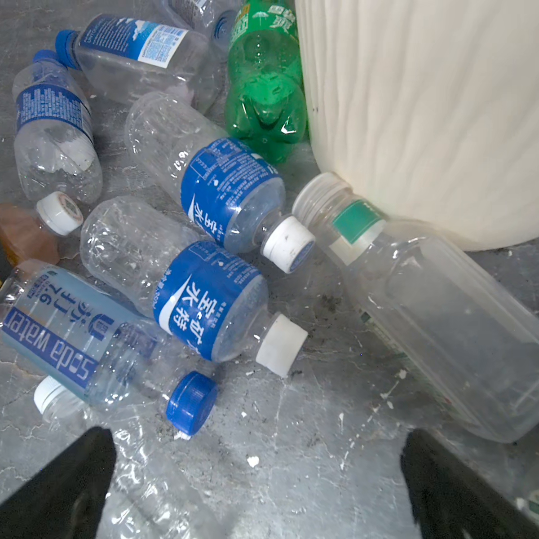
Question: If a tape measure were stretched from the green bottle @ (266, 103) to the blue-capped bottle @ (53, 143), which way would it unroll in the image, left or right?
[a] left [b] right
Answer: [a]

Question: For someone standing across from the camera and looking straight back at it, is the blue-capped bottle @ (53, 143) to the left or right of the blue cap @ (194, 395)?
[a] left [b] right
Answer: [b]

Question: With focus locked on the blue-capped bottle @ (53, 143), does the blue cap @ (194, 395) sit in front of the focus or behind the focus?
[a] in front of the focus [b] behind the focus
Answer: [a]

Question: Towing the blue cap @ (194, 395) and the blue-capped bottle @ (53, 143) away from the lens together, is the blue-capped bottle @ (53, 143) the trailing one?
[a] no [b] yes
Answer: [a]

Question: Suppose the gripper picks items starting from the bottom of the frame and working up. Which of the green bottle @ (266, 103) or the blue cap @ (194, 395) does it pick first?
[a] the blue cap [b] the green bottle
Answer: [a]

